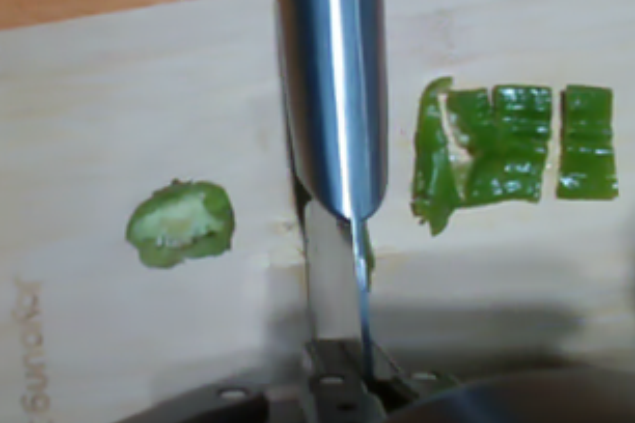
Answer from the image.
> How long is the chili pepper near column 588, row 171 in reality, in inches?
Approx. 1.4 in
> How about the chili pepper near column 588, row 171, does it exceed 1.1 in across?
No
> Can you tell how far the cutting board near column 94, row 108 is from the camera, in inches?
Approx. 12.6 in
